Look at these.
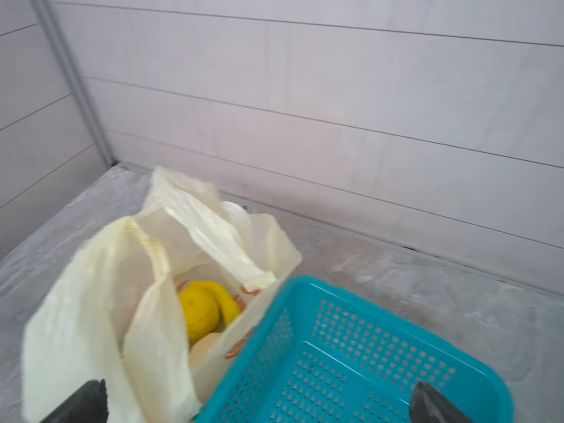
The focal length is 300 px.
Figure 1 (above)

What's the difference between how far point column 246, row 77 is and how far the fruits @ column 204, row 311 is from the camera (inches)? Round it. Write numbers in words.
Five inches.
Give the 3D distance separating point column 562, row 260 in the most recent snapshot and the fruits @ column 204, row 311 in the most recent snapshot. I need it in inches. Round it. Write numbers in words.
Twenty-three inches.
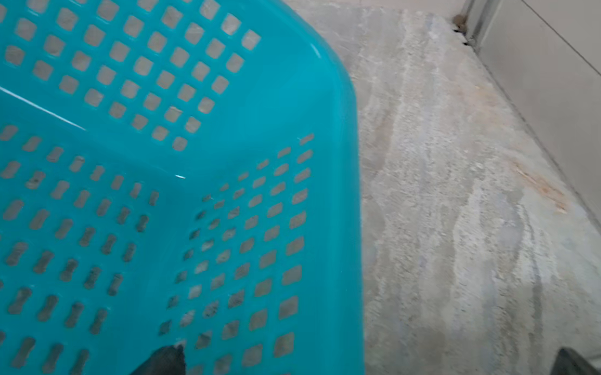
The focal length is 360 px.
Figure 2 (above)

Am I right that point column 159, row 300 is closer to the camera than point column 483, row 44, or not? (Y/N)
Y.
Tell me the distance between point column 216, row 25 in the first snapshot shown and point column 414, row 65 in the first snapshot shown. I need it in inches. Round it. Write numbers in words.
Twelve inches.
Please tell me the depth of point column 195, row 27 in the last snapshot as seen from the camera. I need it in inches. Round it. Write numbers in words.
Seven inches.
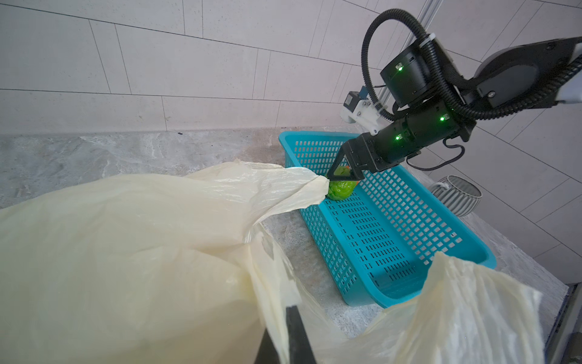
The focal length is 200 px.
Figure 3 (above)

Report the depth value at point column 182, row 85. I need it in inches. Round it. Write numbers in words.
Twenty inches.
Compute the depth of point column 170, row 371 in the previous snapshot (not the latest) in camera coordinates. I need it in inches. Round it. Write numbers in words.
Four inches.
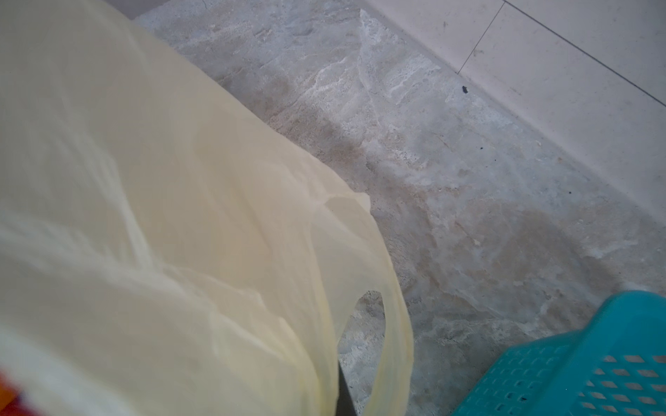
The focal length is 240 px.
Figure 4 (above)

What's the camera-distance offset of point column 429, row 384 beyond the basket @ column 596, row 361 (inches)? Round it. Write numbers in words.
Three inches.
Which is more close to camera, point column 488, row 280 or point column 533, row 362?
Point column 533, row 362.
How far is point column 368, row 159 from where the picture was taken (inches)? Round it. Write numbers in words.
Eleven inches.
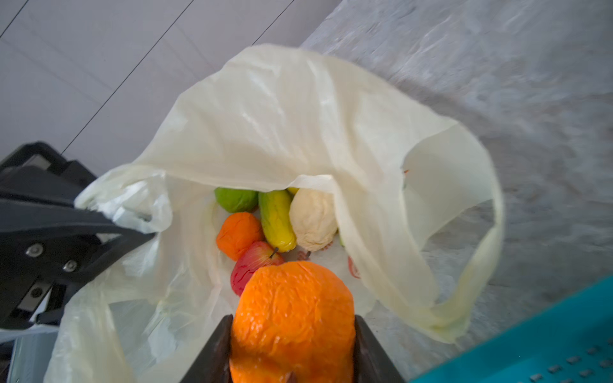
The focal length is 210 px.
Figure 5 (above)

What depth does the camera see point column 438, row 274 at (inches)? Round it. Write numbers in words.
Nine inches.
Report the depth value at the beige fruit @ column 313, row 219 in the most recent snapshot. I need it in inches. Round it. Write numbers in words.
Ten inches.
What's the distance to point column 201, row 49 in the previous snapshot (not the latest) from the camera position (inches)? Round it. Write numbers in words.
Thirteen inches.
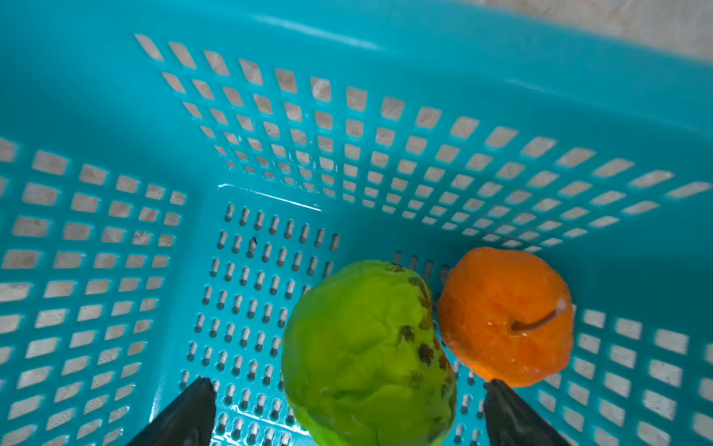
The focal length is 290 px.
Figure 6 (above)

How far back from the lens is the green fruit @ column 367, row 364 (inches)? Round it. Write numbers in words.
Four inches.
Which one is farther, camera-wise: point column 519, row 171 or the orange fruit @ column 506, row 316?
The orange fruit @ column 506, row 316.
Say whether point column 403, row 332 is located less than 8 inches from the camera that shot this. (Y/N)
Y.
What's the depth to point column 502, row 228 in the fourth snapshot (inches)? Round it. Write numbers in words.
Eleven inches.
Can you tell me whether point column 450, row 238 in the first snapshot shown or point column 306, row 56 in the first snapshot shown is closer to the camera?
Point column 306, row 56 in the first snapshot shown.
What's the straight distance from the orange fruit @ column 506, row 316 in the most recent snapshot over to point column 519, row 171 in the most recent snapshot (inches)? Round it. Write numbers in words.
Two inches.
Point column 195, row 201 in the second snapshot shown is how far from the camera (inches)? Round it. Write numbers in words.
Eight inches.
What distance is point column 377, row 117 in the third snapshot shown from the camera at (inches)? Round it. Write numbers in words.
Fourteen inches.
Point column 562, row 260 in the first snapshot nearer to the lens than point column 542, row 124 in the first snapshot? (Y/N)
N.
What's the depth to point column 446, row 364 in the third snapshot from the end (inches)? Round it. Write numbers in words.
Nine inches.
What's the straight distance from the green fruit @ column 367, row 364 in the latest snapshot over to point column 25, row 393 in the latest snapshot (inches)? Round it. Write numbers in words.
Five inches.
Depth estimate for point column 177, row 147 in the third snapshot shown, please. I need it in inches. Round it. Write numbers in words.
Twenty inches.
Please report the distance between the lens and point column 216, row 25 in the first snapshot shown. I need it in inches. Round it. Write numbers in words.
Nineteen inches.
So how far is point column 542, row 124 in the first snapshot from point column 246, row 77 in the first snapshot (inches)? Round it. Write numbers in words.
Seventeen inches.
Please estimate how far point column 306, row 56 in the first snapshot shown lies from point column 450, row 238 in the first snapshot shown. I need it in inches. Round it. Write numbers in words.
Fifteen inches.
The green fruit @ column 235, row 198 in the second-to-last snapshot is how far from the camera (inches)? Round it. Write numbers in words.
Thirteen inches.
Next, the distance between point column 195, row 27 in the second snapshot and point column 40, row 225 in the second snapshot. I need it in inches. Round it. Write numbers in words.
Four inches.
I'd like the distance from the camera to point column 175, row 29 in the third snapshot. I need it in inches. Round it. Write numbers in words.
Seventeen inches.
